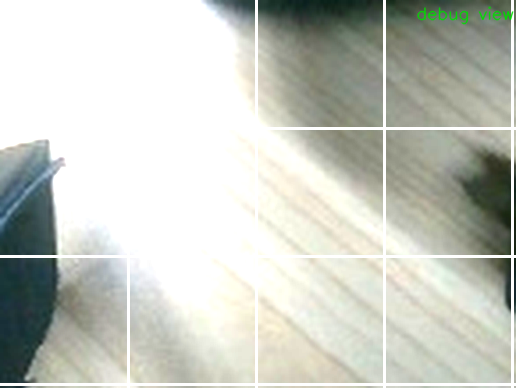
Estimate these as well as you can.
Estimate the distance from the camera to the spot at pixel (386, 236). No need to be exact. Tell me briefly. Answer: It's roughly 0.12 meters from the lens.
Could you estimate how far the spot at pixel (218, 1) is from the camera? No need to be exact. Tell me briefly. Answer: It's roughly 0.14 meters from the lens.
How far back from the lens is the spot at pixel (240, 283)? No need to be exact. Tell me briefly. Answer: Maybe 0.11 meters.
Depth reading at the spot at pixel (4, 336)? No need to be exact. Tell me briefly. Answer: Close to 0.08 meters.
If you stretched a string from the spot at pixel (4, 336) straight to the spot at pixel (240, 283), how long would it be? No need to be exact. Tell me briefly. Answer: My estimate is 0.04 meters.
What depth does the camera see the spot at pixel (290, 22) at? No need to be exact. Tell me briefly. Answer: The depth is 0.13 meters.
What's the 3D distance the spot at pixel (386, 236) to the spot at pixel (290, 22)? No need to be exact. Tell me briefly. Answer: Close to 0.04 meters.
